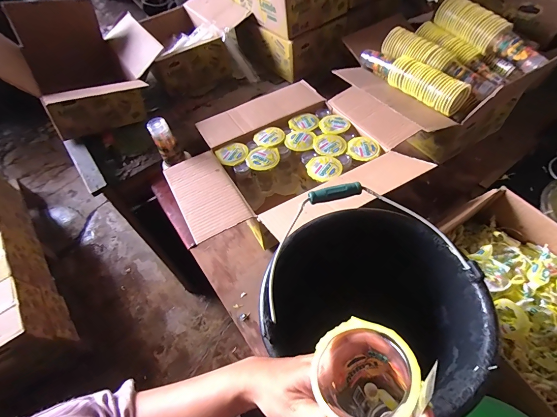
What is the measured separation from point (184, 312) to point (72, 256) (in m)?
0.745

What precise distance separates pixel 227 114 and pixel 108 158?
0.356 metres

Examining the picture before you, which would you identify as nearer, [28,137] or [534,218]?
[534,218]

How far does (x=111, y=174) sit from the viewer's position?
2.575 feet

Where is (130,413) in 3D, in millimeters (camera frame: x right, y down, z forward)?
(-148, 205, 289)

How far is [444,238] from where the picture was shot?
15.42 inches

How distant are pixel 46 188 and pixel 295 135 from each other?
1.796m

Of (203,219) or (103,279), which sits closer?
(203,219)

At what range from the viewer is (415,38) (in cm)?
74.2

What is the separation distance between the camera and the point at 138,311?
50.33 inches

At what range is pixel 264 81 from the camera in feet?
3.309

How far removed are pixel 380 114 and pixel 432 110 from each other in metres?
0.121

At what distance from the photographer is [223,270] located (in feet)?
2.095

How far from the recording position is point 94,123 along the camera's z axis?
851 millimetres

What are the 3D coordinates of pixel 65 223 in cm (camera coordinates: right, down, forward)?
(-115.7, 8.2, 157.8)

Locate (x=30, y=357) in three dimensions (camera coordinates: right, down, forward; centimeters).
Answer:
(-85.0, 51.2, 99.5)

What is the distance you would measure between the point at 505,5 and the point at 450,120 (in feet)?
1.519

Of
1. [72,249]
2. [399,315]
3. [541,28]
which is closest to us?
[399,315]

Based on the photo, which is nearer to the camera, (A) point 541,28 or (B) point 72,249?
(A) point 541,28

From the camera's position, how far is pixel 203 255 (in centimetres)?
66.7

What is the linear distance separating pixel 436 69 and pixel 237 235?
23.92 inches

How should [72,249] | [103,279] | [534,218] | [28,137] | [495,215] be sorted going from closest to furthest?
[534,218]
[495,215]
[103,279]
[72,249]
[28,137]

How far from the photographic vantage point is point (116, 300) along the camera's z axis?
128.5 cm
